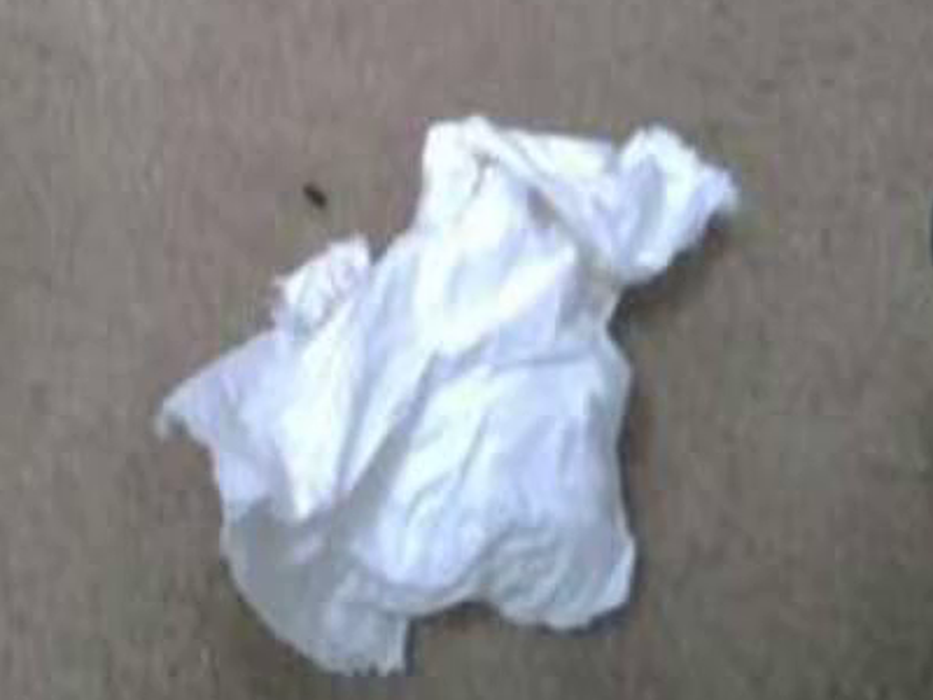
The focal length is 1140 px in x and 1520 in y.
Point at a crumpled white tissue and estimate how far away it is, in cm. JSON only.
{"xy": [463, 388], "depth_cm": 15.2}
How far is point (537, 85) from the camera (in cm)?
18.2
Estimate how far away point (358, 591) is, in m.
0.15
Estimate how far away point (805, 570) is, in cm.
16.0
